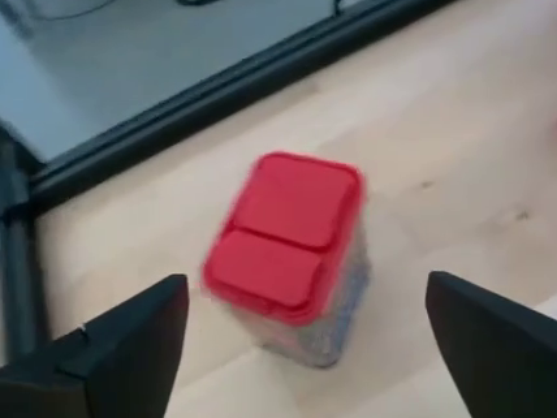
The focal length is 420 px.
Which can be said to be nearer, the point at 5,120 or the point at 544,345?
the point at 544,345

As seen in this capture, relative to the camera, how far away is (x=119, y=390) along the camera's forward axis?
0.067 metres

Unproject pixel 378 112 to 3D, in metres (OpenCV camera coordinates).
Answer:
(0.065, -0.064, 0.280)

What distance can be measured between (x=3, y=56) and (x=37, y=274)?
7.949ft

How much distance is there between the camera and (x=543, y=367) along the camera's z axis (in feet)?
0.225

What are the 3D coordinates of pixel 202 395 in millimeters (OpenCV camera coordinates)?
(-38, 93, 207)

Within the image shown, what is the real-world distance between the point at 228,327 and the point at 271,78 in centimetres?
17.7

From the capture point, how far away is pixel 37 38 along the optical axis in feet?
7.103

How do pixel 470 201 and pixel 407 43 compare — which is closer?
pixel 470 201

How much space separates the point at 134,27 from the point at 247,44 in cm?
65.1

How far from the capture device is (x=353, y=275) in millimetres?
186

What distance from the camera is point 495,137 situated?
0.251 m

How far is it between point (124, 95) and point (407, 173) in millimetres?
1713

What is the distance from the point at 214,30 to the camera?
1.843 metres

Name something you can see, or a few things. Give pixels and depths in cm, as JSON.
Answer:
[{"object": "red lid", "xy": [286, 248], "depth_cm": 15.1}]

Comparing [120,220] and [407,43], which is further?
[407,43]

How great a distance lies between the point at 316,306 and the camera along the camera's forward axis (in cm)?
14.2

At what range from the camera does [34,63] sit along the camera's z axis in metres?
2.038
